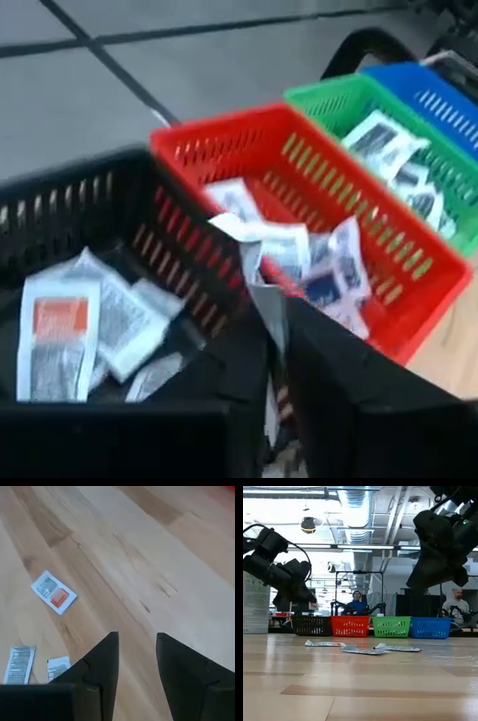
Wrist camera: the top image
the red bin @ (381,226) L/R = right
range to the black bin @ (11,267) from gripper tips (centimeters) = 13.2
